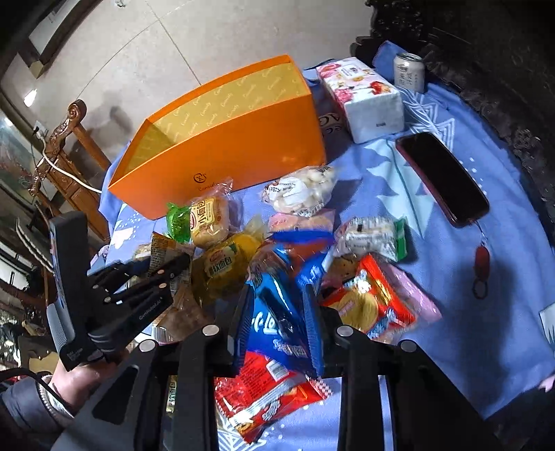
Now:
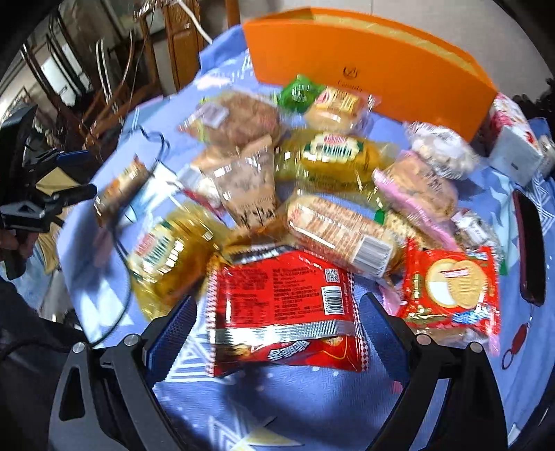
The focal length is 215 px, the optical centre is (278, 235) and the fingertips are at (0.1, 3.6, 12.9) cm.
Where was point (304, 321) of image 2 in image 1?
[267, 391]
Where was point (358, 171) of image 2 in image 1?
[244, 263]
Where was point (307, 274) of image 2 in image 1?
[254, 362]
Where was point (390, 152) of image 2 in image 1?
[261, 226]
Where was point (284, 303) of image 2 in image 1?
[252, 386]
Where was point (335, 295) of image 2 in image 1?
[276, 365]
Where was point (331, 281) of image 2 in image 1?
[269, 358]
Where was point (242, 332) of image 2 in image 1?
[241, 413]
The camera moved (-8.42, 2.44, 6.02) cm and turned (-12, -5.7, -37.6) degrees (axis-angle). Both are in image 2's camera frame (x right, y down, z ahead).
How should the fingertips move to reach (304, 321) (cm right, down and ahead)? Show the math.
In image 1: (267, 391)
Lens distortion: too large to triangulate
Estimated depth ≈ 12.8 cm
Right of the camera ≈ 1.6 cm
Down from the camera ≈ 5.5 cm
From the fingertips = (right, down, depth) − fingertips = (1.6, 5.5, 12.8) − (0.1, 3.6, 12.9) = (1.5, 1.9, -0.1) cm
Is that point where the fingertips would close? maybe
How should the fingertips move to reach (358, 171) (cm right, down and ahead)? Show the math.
In image 1: (244, 263)
Lens distortion: too large to triangulate
Estimated depth ≈ 16.7 cm
Right of the camera ≈ 6.8 cm
Down from the camera ≈ -5.4 cm
From the fingertips = (right, down, depth) − fingertips = (6.8, -5.4, 16.7) − (0.1, 3.6, 12.9) = (6.7, -9.0, 3.8) cm
Is that point where the fingertips would close? no
